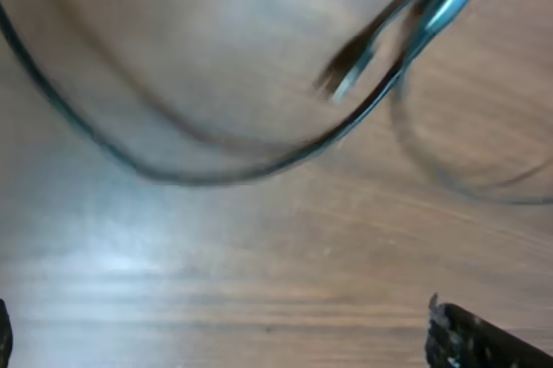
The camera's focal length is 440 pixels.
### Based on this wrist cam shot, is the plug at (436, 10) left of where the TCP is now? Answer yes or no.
No.

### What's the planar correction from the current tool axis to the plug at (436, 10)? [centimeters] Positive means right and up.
(10.3, 5.0)

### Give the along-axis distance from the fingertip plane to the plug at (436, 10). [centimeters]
15.0

